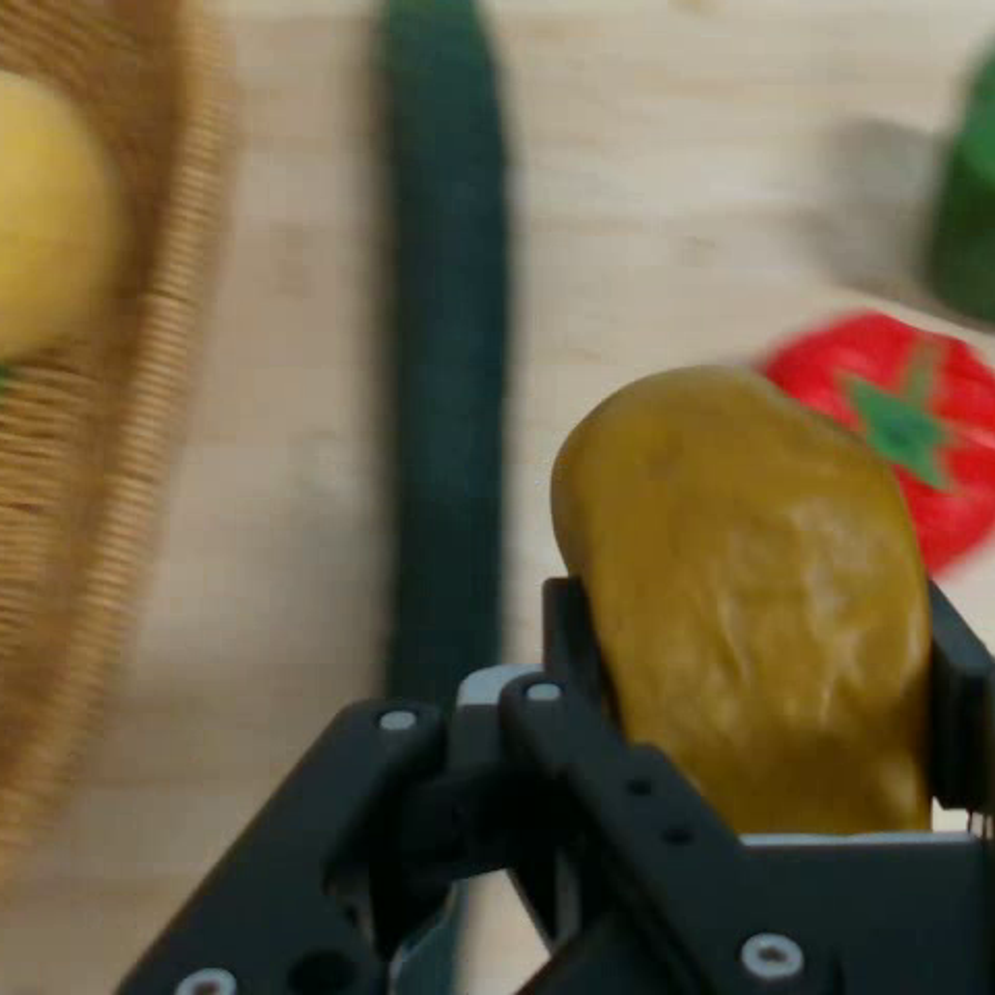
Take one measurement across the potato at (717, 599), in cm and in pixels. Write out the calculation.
Actual size ≈ 4.4 cm
Edge pixels: (589, 599), (927, 599)
Size in pixels = 927 - 589 = 338 px
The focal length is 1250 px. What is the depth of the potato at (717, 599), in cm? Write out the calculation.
Depth = focal length * actual size / size in pixels = 1250 * 4.4 / 338 = 16.3 cm
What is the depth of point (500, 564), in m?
0.33
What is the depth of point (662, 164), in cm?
39.9
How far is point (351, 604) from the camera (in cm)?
35.8
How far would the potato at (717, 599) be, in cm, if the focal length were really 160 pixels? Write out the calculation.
Depth = focal length * actual size / size in pixels = 160 * 4.4 / 338 = 2.1 cm
